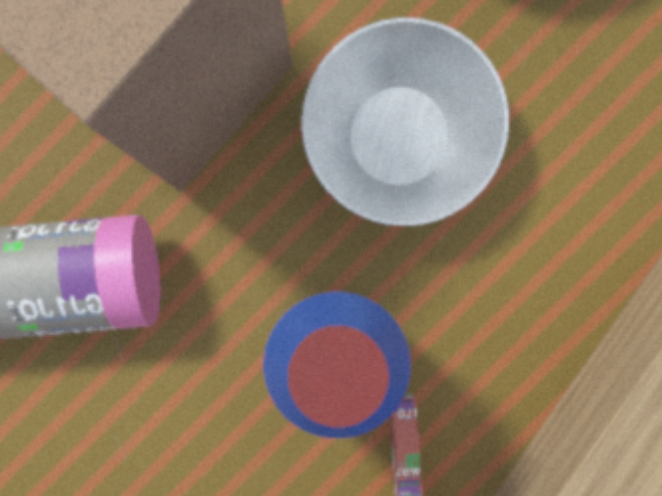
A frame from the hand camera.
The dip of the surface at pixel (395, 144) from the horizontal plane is 0°.
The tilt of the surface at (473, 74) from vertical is 35°.
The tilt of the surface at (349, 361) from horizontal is 0°.
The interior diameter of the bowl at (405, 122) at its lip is 8.2cm.
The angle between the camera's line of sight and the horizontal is 86°.
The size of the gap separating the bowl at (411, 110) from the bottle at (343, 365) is 3.2cm.
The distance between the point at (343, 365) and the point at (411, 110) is 16.4cm.
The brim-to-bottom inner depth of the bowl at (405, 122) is 2.7cm.
